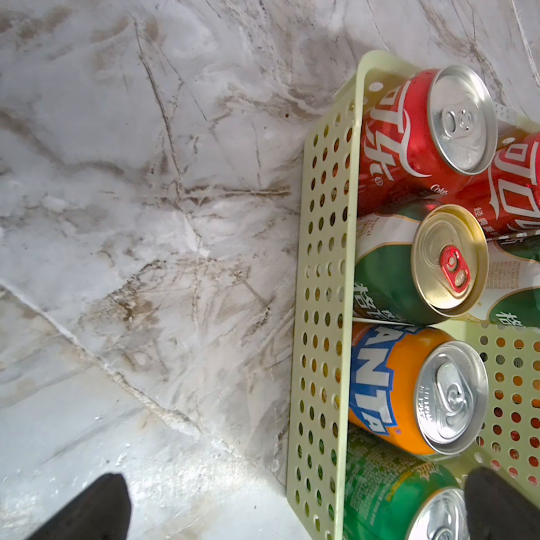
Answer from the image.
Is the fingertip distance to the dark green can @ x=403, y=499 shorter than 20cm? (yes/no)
yes

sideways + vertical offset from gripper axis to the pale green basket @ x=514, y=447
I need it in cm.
right by 18.9cm; down by 16.1cm

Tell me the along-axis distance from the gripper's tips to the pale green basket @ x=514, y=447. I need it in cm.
15.0cm

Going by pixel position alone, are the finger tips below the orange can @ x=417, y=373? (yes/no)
yes

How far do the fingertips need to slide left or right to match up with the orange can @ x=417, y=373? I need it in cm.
right by 5.9cm

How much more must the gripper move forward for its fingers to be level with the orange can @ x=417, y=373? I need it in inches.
2.9in

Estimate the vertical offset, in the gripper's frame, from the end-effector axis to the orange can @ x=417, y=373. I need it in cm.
down by 2.2cm

